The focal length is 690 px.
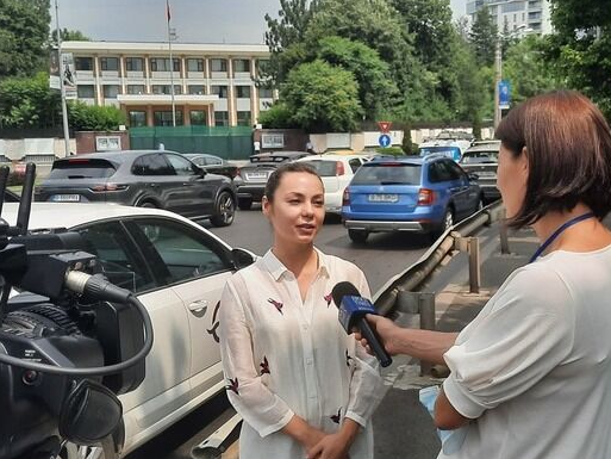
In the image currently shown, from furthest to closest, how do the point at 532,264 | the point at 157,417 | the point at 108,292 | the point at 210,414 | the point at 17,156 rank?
1. the point at 17,156
2. the point at 210,414
3. the point at 157,417
4. the point at 108,292
5. the point at 532,264

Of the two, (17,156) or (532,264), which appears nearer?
(532,264)

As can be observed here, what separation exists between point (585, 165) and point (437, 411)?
631 mm

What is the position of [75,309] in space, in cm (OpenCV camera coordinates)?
(-59, 20, 177)

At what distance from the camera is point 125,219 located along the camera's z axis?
4.01 m

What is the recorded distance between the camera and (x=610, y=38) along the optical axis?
11.6m

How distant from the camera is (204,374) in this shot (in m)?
4.06

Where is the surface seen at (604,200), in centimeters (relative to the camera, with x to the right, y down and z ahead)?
(66, -6, 149)

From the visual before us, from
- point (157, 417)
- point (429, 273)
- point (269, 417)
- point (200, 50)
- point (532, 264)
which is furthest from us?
point (200, 50)

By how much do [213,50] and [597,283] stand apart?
8090 cm

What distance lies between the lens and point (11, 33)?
58867 mm

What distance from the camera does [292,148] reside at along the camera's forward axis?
47499mm

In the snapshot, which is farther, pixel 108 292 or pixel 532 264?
pixel 108 292

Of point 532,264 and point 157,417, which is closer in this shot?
point 532,264

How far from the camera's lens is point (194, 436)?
14.0 ft

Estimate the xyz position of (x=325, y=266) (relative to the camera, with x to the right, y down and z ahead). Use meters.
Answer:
(0.07, 0.13, 2.47)

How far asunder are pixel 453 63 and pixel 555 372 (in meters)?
62.4

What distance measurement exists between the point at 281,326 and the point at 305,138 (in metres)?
46.0

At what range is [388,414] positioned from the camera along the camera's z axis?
4.60 metres

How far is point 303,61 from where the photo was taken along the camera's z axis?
162ft

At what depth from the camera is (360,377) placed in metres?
2.35

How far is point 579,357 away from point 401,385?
380 centimetres

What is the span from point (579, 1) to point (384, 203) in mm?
4991
